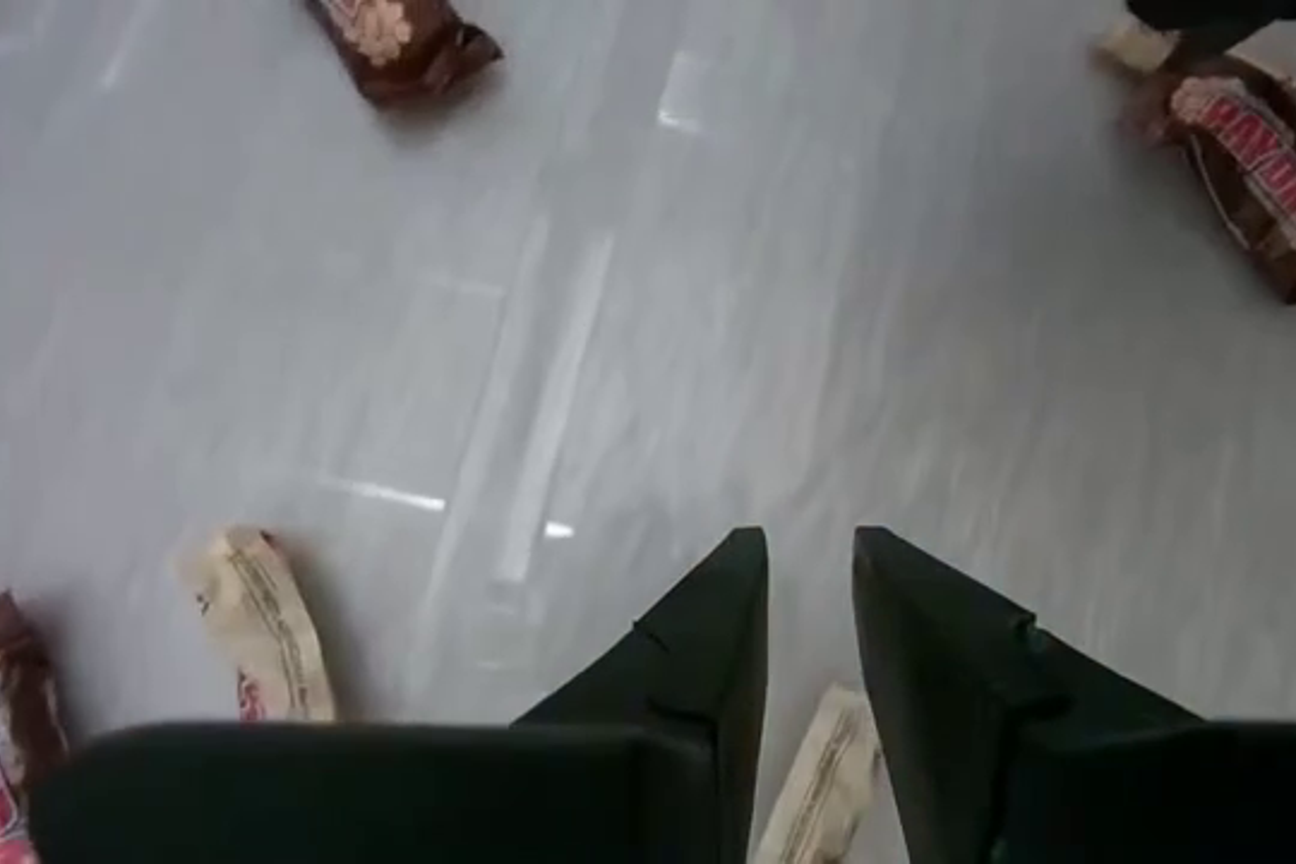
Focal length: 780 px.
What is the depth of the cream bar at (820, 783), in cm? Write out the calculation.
Actual span ≈ 2.3 cm
Endpoints: (791, 771), (870, 805)
Apparent span = √((870 - 791)² + (805 - 771)²) = 86 px
Distance = focal length · actual span / apparent span = 780 · 2.3 / 86 = 20.9 cm
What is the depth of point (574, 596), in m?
0.222
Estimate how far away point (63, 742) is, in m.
0.193
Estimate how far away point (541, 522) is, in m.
0.223
